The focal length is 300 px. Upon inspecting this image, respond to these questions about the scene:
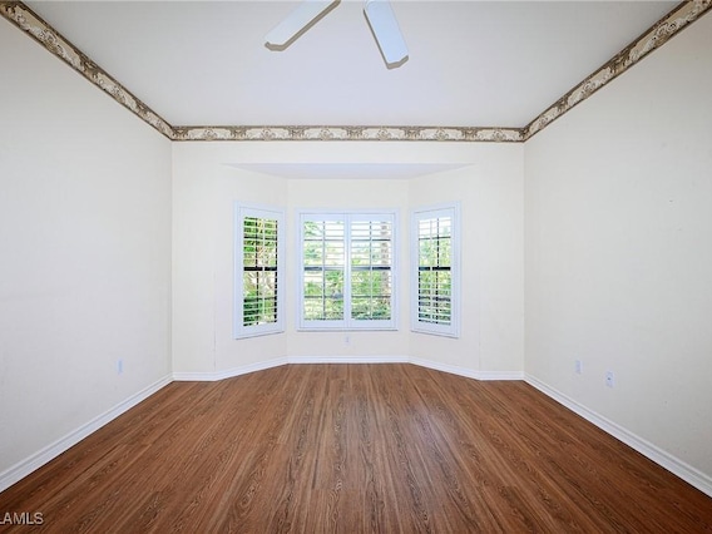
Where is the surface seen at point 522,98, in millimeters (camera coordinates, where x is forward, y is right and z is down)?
(2765, 1521, -1541)

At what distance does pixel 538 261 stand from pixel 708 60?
1807mm

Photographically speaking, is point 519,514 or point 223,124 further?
point 223,124

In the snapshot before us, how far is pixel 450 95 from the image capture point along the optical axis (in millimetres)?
2715

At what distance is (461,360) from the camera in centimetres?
348

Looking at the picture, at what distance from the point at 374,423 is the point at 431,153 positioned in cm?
278

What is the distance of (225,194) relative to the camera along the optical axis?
11.2 ft

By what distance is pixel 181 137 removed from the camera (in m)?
3.36

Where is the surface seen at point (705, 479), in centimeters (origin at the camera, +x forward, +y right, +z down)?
(163, 190, 115)

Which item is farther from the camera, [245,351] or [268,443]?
[245,351]

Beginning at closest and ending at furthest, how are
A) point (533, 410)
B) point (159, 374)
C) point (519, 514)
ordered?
point (519, 514), point (533, 410), point (159, 374)

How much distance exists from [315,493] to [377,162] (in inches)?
118

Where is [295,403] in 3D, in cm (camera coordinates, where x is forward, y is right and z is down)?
(275, -55, 123)

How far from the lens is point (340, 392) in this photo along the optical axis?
2966 mm

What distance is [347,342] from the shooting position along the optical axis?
3942 millimetres

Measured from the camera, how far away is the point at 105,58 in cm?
228

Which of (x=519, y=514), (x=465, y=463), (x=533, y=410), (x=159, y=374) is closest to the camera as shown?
(x=519, y=514)

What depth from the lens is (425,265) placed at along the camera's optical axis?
3791 mm

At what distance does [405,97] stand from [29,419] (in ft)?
11.6

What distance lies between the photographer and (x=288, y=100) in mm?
2815

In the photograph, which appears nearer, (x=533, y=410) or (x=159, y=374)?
(x=533, y=410)

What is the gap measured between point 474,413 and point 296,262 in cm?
260

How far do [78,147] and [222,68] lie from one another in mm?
1184
